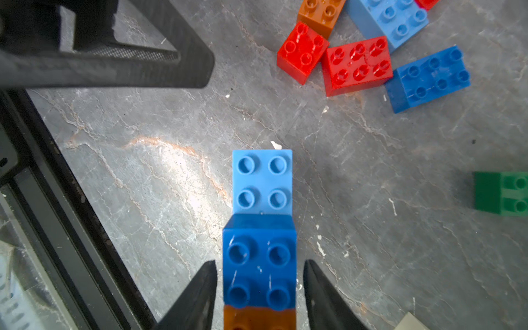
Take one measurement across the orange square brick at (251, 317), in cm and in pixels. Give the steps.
Physical span ≈ 3.1 cm
Edge pixels: (223, 317), (295, 317)
Span in pixels = 295 − 223 = 72 px
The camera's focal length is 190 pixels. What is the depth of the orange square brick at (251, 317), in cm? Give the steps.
Distance from the camera = focal length × physical span ÷ span in pixels = 190 × 3.1 ÷ 72 = 8.2 cm
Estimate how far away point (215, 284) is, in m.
0.09
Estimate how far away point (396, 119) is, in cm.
16.5
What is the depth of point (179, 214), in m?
0.18
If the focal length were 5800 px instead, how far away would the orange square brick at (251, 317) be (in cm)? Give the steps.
Distance from the camera = focal length × physical span ÷ span in pixels = 5800 × 3.1 ÷ 72 = 249.7 cm
